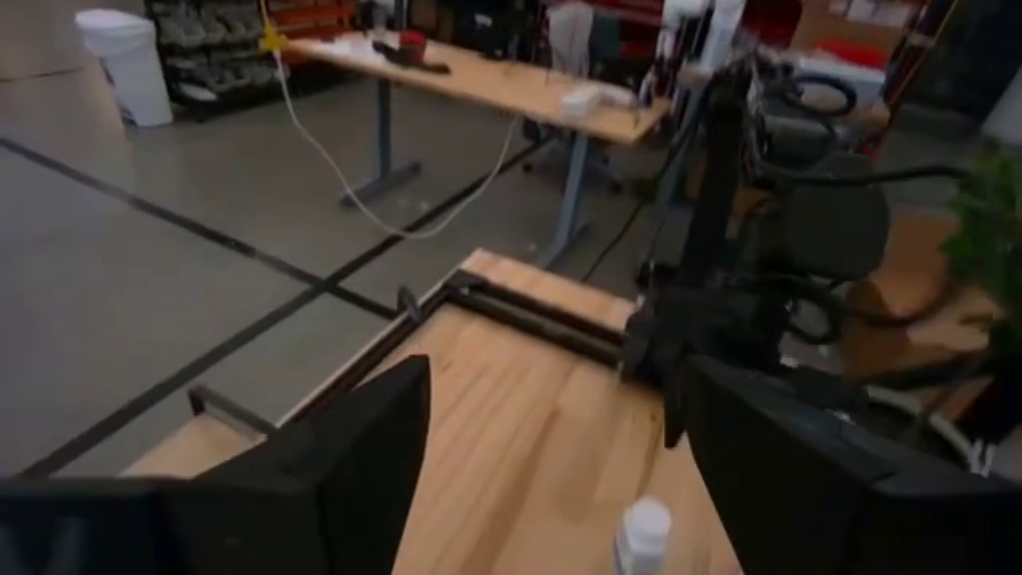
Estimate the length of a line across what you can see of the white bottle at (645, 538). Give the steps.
Physical size ≈ 4.7 cm
Edge pixels: (618, 533), (666, 542)
Apparent size = sqrt((666 - 618)^2 + (542 - 533)^2) = 49 px
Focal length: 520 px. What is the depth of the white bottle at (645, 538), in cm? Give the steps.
Distance from the camera = focal length * physical size / apparent size = 520 * 4.7 / 49 = 49.9 cm
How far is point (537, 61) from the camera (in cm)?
302.7
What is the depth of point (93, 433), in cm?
152.9
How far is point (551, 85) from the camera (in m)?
2.463
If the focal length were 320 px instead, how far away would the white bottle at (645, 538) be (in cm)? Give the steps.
Distance from the camera = focal length * physical size / apparent size = 320 * 4.7 / 49 = 30.7 cm
